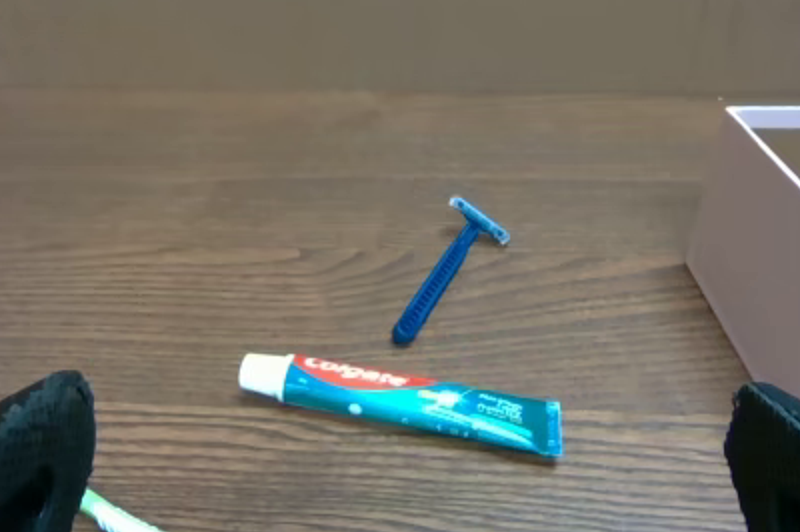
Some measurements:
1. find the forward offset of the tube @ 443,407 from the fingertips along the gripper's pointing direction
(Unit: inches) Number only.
5.4
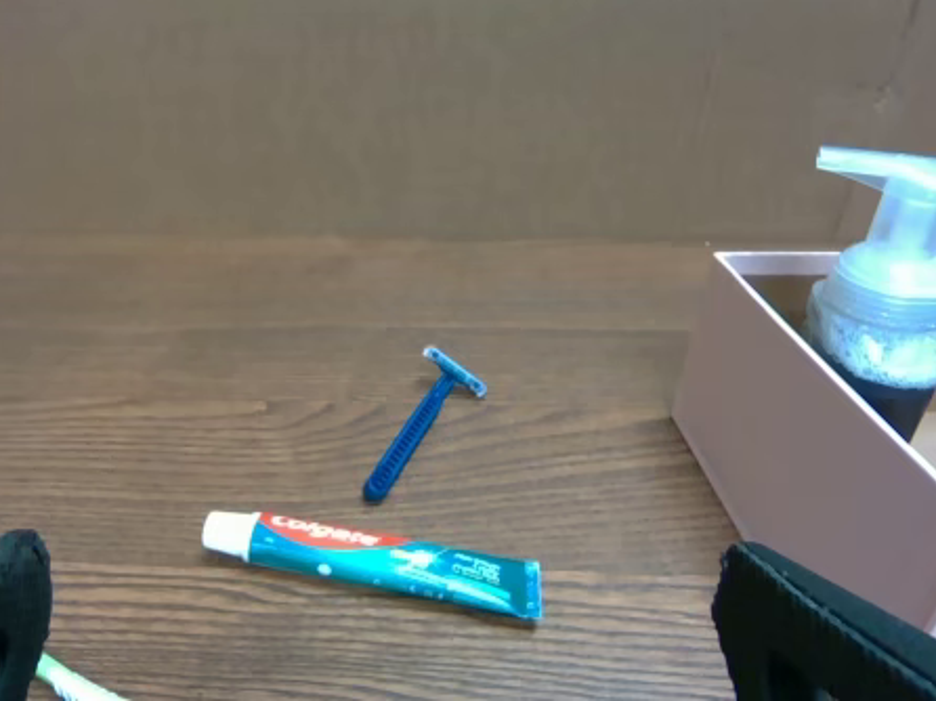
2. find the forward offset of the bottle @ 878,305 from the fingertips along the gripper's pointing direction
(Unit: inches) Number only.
6.6
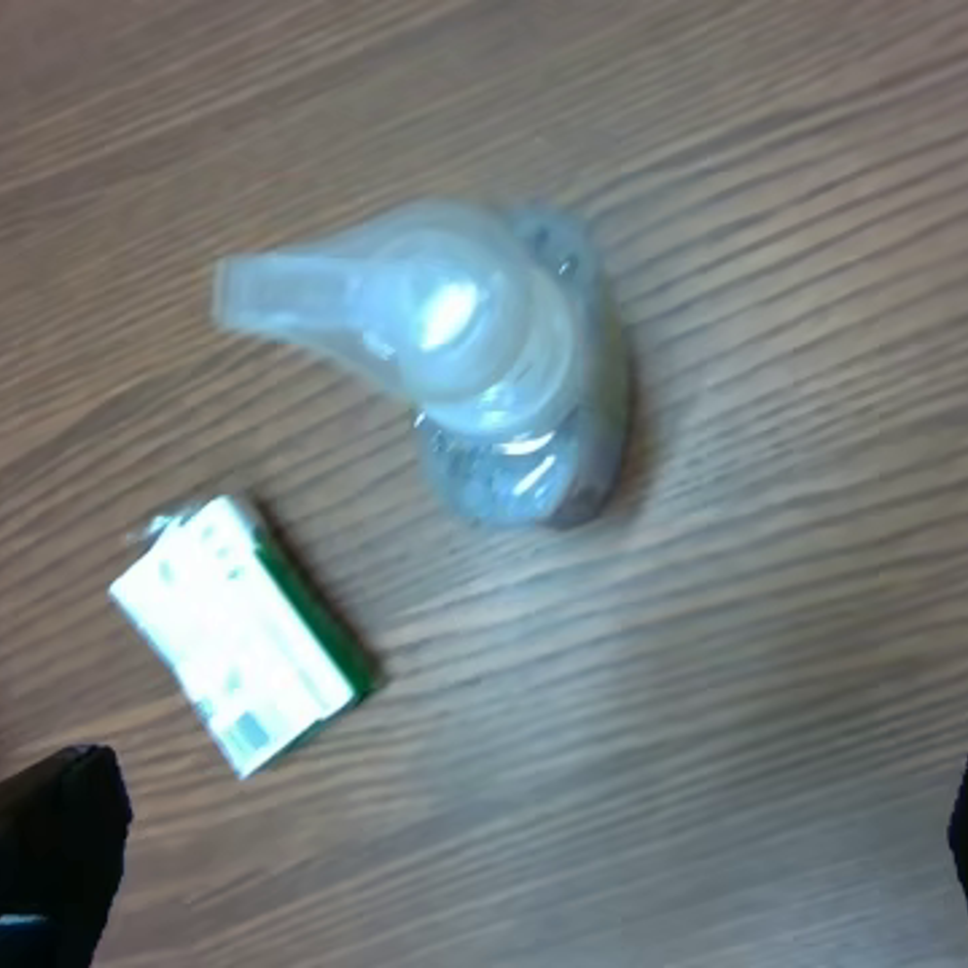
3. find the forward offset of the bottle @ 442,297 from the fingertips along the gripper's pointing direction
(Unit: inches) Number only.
3.2
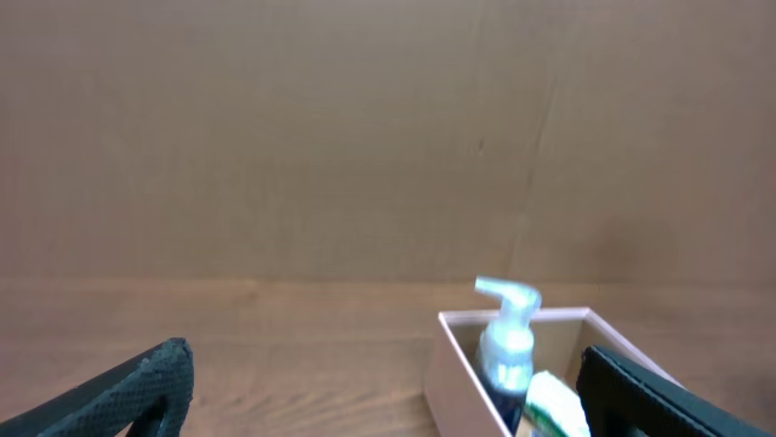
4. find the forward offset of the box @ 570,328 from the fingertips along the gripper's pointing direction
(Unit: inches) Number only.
11.0
